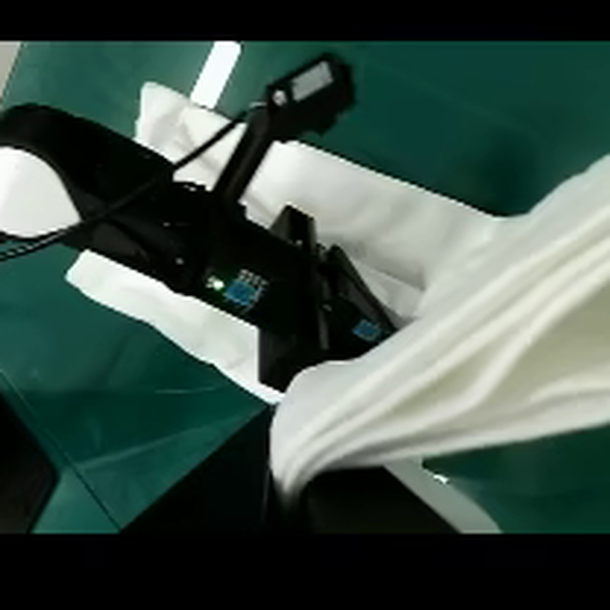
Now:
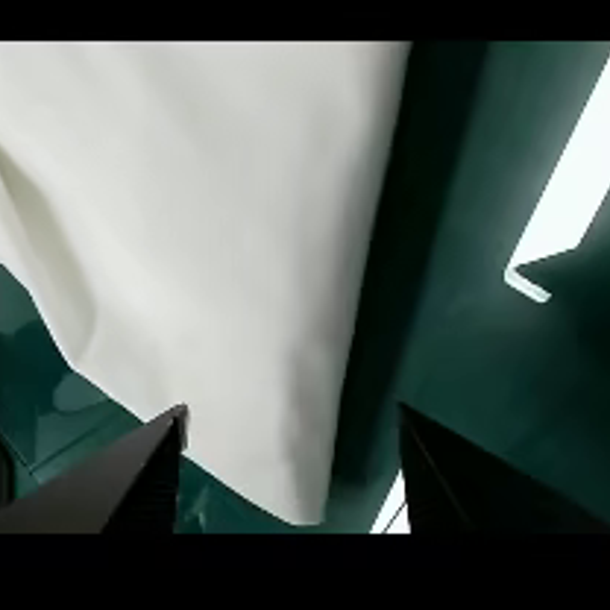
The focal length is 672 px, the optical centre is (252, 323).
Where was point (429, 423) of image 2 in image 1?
on the gripper
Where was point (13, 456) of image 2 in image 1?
[47, 475]
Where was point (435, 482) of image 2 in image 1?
on the gripper
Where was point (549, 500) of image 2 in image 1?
on the gripper
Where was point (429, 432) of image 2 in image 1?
on the gripper
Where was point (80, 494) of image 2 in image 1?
on the gripper
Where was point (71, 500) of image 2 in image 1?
on the gripper
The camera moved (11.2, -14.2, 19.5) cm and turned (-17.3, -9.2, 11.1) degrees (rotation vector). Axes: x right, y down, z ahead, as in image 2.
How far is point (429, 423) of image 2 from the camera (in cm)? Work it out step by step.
Match in image 1: it moves with the camera, so can't triangulate
Estimated depth: about 15.4 cm
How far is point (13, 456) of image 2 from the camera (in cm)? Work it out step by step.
Match in image 1: (47, 475)
Lens distortion: small
With the camera's turn undone = (47, 475) rotated by (17.3, 9.2, -11.1) degrees = (176, 293)
Disparity in x = 176 - 13 = 163 px
Pixels from centre = 176 - 252 = -76 px
Depth = (focal length * move right - pixels from centre * move ahead) / disparity = (672 * 11.2 - (-76) * 19.5) / 163 = (7526.4 - (-1482)) / 163 = 9008.4 / 163 = 55.3 cm
